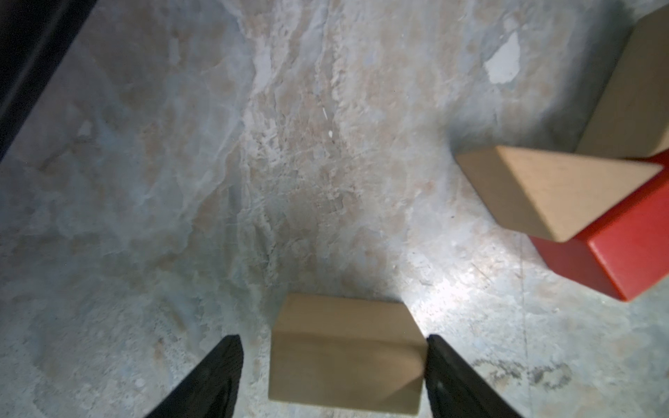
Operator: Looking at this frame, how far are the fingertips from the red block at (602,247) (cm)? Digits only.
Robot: 10.5
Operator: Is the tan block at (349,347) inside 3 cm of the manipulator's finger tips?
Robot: yes
